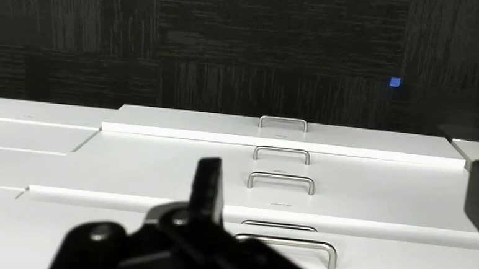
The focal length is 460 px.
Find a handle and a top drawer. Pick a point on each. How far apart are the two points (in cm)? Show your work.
Handle: at (322, 247), depth ~ 44.9 cm
Top drawer: at (273, 131), depth ~ 100.9 cm
Difference in the image plane ~ 11.6 cm
Depth difference = 100.9 - 44.9 = 56.0 cm
Straight-line distance = sqrt(difference in the image plane**2 + depth difference**2) = sqrt(11.6**2 + 56.0**2) = 57.2 cm
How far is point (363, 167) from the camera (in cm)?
90.2
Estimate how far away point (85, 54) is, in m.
1.189
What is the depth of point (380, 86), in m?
1.169
